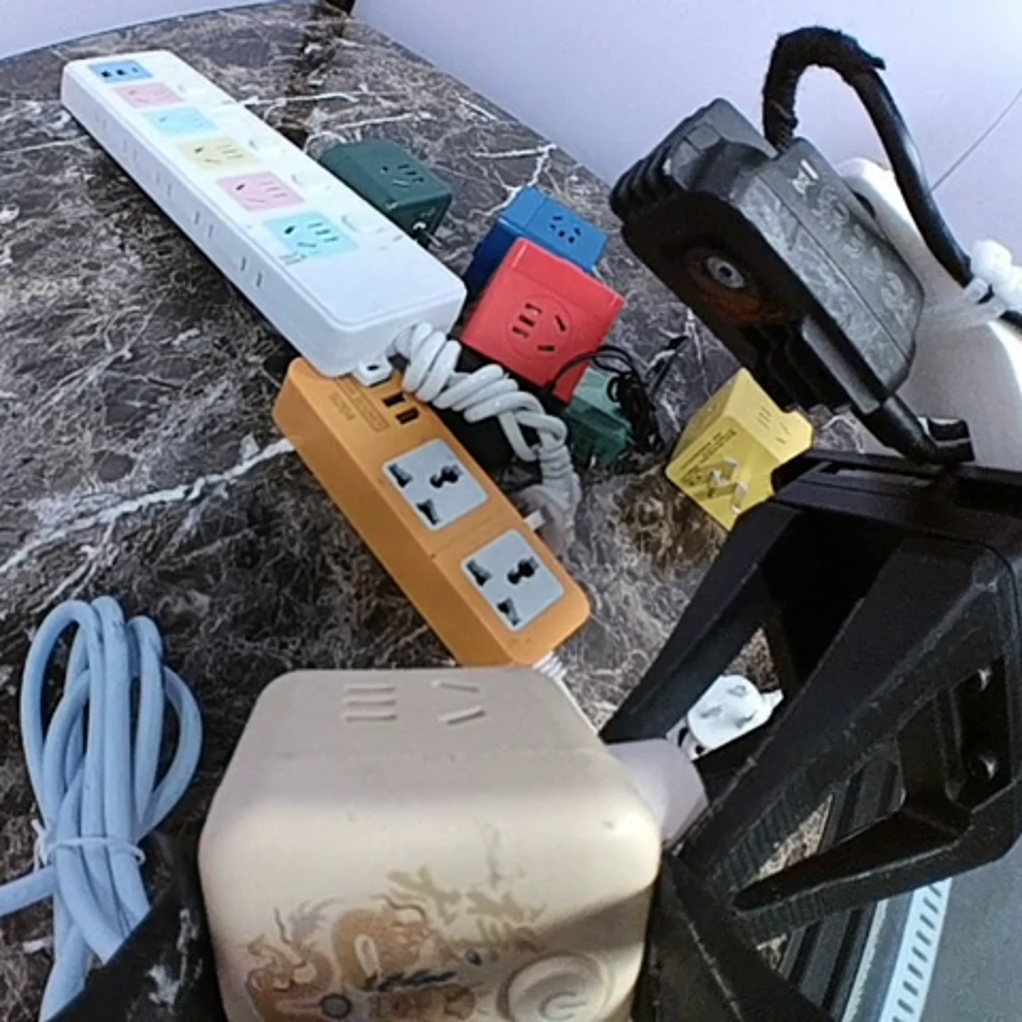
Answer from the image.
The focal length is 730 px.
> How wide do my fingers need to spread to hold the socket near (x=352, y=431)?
2 inches
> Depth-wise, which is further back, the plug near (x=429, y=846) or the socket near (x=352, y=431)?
The socket
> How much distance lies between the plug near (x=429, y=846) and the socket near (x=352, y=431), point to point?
9 inches
